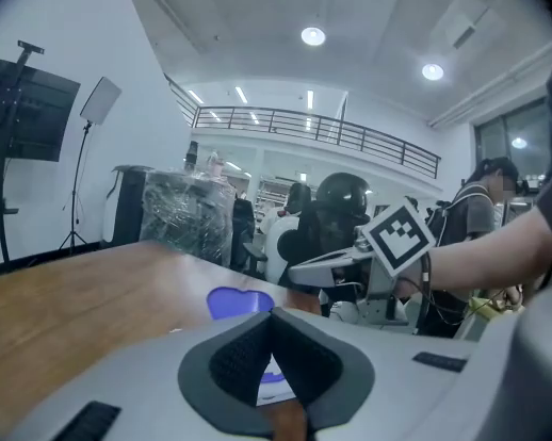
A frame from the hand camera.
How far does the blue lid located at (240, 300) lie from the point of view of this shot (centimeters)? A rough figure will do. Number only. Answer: 24
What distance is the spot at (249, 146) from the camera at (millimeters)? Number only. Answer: 4248
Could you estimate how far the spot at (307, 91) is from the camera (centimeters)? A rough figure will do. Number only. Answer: 492
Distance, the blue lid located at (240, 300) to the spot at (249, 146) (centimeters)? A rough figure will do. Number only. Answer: 461
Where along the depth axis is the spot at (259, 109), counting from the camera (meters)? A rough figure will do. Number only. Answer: 4.48
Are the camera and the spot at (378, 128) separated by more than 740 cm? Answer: No.
